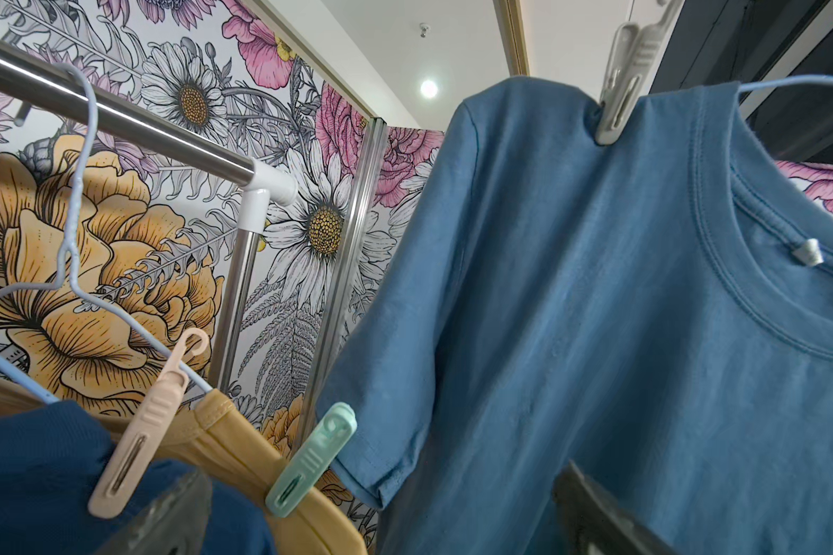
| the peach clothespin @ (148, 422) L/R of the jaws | Left. |
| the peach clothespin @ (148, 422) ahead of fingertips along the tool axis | 0.053 m. |
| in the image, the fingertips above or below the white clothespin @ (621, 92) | Below. |
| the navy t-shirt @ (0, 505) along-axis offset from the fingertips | 0.031 m. |
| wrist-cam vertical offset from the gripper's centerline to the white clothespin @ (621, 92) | Up: 0.091 m. |
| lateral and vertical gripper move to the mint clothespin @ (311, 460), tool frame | Left: 0.039 m, then down: 0.066 m. |
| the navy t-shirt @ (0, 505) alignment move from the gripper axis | Left: 0.160 m, then down: 0.053 m. |
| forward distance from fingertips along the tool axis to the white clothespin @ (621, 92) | 0.194 m. |
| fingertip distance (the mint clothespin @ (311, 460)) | 0.098 m. |
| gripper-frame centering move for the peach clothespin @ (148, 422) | Left: 0.105 m, then down: 0.031 m. |
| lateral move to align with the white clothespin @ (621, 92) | Right: 0.150 m. |
